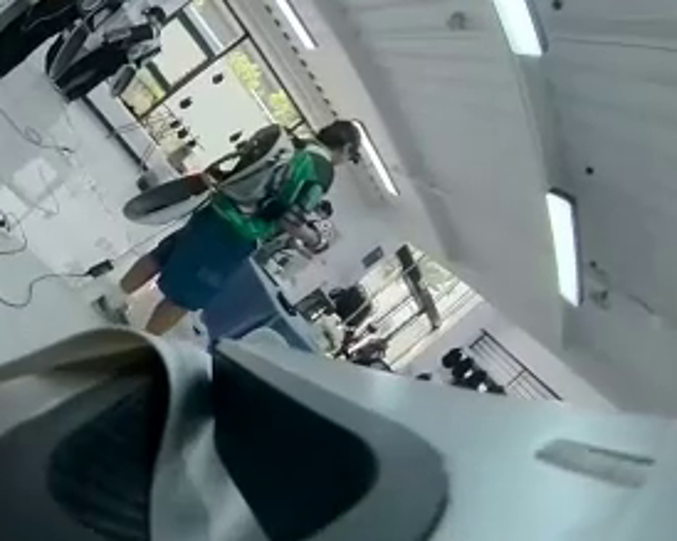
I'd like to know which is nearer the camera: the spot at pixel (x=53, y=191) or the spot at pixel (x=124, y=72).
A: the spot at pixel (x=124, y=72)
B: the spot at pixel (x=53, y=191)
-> B
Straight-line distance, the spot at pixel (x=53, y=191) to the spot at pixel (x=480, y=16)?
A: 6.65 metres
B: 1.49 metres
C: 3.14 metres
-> C
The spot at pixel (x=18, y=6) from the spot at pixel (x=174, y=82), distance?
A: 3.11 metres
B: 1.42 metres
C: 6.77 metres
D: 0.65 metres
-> A
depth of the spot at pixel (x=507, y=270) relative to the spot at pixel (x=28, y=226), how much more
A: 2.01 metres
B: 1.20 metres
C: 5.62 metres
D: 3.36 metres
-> D
